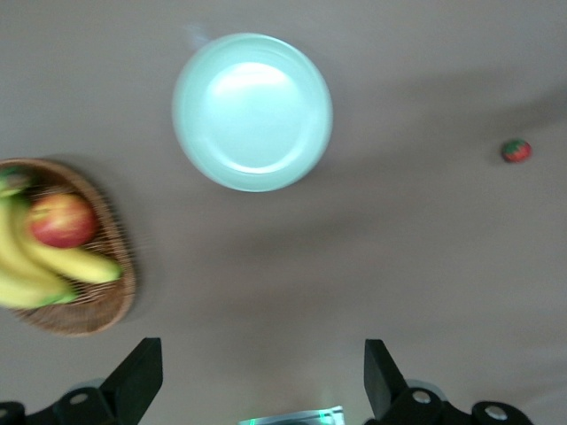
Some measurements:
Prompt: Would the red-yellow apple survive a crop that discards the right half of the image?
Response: yes

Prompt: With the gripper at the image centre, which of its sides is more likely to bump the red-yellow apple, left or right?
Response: left

